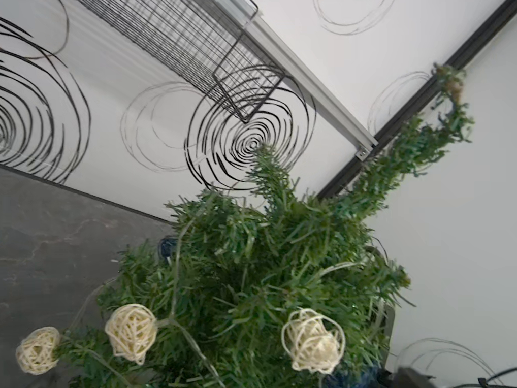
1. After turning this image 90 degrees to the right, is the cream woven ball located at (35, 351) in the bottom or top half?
top
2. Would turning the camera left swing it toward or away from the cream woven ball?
toward
